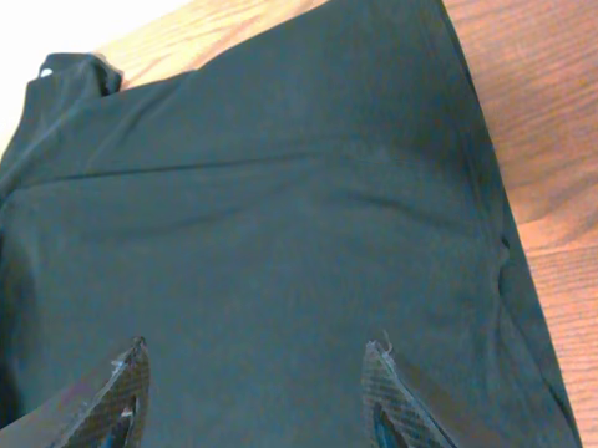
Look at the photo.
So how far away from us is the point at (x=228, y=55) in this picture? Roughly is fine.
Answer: 41 centimetres.
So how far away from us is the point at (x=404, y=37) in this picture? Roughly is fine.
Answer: 35 centimetres.
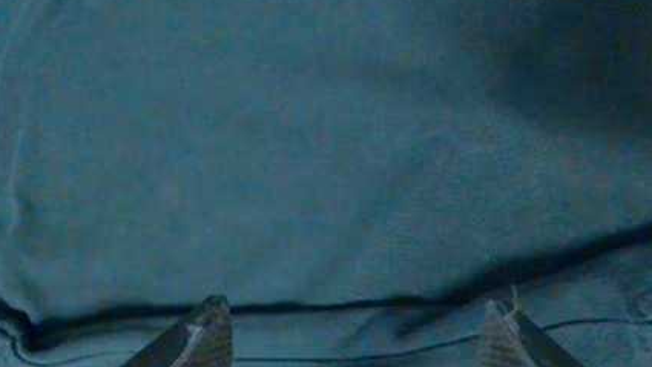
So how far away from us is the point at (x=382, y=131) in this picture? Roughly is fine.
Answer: 22 centimetres.
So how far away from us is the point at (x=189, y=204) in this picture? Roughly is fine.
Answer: 26 centimetres.
